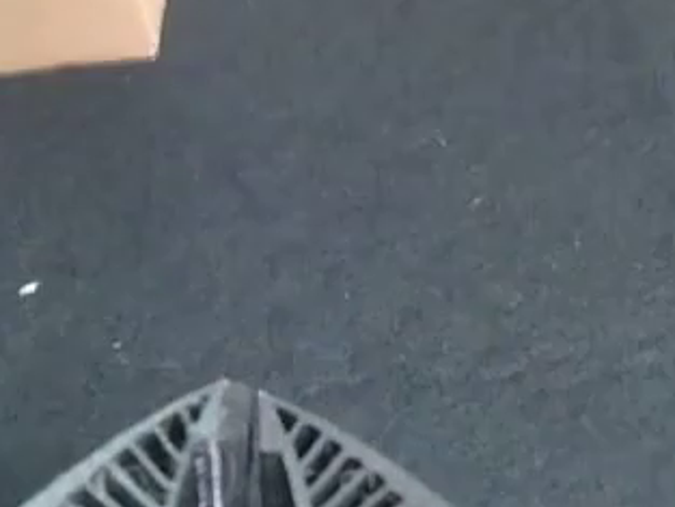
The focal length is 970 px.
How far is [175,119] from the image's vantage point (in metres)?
0.295

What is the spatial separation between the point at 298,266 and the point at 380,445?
0.057 m

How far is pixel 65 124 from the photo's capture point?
300mm

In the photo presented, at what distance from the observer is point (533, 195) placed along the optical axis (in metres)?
0.260

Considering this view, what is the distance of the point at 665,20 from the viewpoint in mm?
299

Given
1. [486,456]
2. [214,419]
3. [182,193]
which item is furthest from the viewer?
[182,193]

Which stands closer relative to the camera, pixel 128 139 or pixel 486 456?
pixel 486 456

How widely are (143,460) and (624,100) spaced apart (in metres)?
0.207

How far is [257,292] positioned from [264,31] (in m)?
0.106

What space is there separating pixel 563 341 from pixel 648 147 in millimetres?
69

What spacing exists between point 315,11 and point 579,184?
0.111 m

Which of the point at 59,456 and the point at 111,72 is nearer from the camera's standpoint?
the point at 59,456

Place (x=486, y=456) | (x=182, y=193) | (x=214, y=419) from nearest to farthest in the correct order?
(x=214, y=419) → (x=486, y=456) → (x=182, y=193)

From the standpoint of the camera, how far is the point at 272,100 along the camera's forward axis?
0.296 m

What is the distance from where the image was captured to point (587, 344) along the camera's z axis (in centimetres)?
22.9

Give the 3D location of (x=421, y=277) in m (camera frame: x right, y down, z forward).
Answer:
(0.021, 0.006, 0.247)

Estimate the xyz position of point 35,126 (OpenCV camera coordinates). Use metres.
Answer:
(-0.094, -0.040, 0.301)

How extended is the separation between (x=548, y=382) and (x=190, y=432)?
0.403 feet

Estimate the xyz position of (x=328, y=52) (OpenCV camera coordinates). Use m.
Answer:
(-0.003, -0.063, 0.307)

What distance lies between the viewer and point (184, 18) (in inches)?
12.84

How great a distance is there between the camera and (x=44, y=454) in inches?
8.92

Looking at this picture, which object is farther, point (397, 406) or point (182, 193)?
point (182, 193)

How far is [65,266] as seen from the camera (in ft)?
0.865
